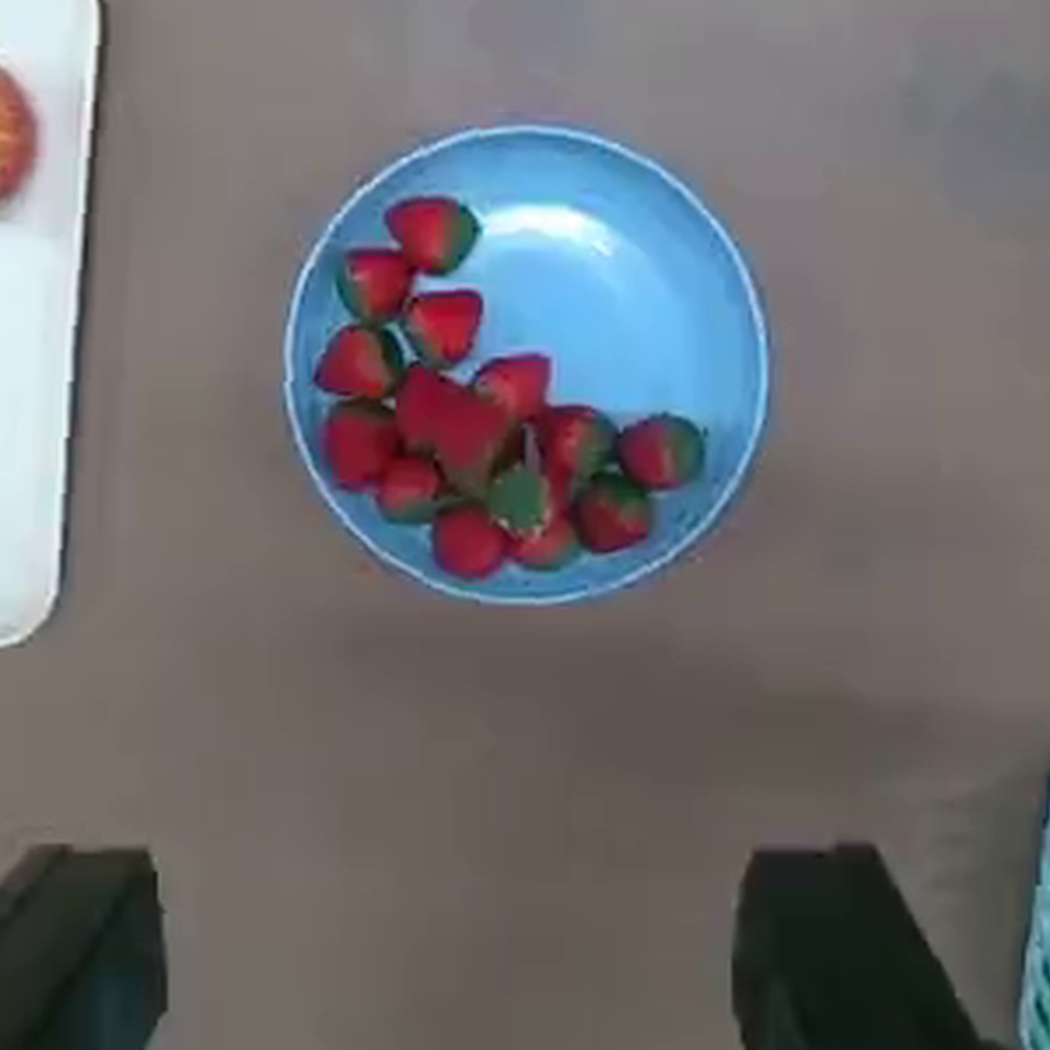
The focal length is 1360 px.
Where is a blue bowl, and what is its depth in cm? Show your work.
Location: (600, 271)
Edge pixels: (285, 365), (768, 365)
Apparent span = 768 - 285 = 483 px
Real span ≈ 19.9 cm
Depth = focal length × real span / apparent span = 1360 × 19.9 / 483 = 56.0 cm
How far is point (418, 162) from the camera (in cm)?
53.9
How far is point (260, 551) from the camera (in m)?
0.597
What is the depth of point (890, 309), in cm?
57.0
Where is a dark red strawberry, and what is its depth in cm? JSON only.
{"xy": [439, 229], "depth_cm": 53.8}
